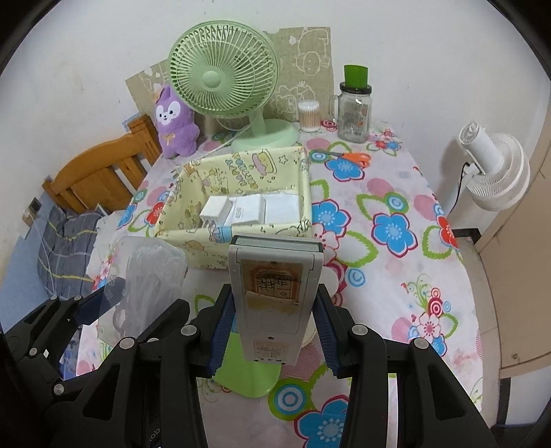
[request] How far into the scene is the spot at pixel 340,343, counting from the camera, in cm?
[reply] Maybe 7 cm.
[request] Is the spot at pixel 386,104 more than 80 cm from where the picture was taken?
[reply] no
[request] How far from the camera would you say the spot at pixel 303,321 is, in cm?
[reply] The spot at pixel 303,321 sits about 11 cm away.
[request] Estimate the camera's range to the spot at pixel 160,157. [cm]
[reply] 57 cm.
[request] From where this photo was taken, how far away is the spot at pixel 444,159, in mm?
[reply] Estimated at 571 mm.
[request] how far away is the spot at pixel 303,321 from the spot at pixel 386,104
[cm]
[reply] They're about 64 cm apart.
